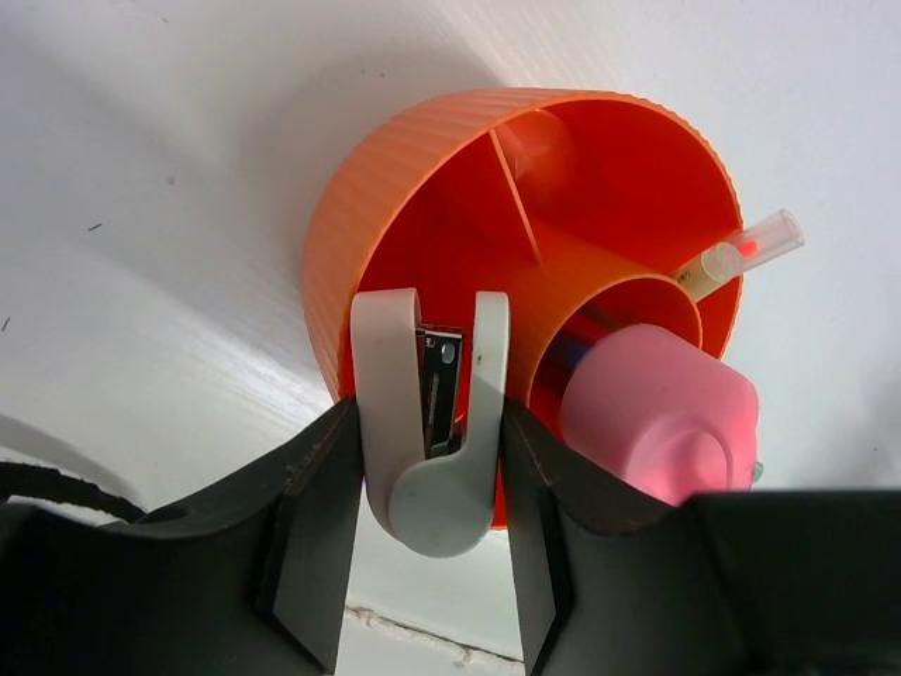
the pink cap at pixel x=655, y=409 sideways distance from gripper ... 54 millimeters to the right
